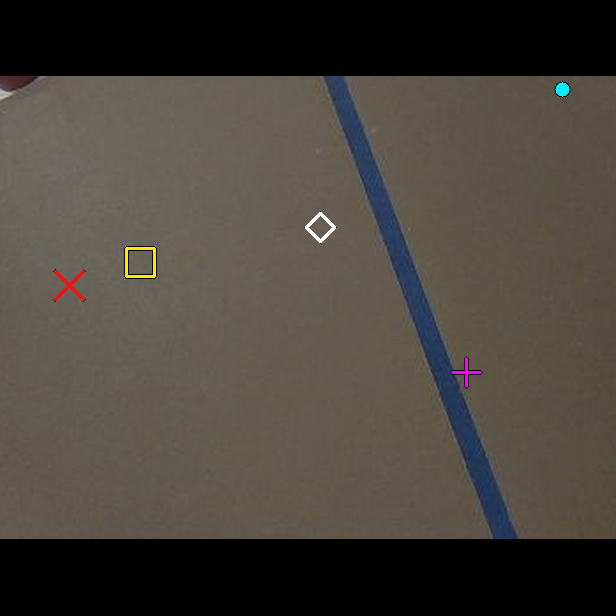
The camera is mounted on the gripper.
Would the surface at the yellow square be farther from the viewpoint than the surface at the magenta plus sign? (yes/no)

yes

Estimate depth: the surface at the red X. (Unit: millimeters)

460

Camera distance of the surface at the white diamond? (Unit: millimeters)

412

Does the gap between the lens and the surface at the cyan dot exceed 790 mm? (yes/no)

no

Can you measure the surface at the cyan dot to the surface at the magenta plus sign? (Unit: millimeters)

140

